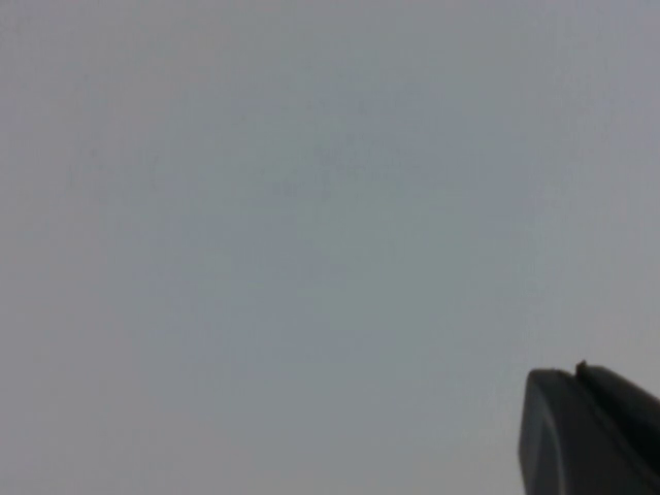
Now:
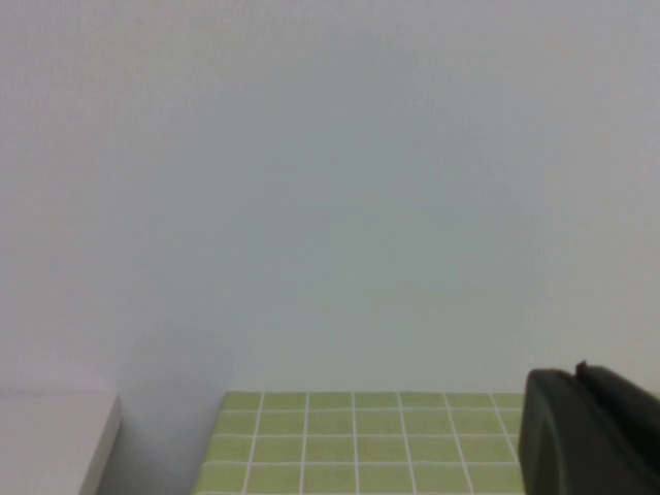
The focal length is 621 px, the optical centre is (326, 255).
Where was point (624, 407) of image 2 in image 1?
on the gripper
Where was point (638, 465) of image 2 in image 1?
on the gripper
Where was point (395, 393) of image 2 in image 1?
out of view
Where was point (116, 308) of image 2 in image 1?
out of view
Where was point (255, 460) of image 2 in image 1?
out of view
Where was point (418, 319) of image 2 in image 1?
out of view
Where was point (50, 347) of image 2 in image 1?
out of view
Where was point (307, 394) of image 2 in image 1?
out of view
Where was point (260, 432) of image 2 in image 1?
out of view
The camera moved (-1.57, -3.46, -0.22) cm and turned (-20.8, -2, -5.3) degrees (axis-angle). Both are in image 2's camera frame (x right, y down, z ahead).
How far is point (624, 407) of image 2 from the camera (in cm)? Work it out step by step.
Match in image 1: it moves with the camera, so can't triangulate
Depth by eye ~ 9.4 cm
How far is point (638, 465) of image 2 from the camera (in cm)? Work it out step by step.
Match in image 1: it moves with the camera, so can't triangulate
Depth by eye ~ 7.8 cm
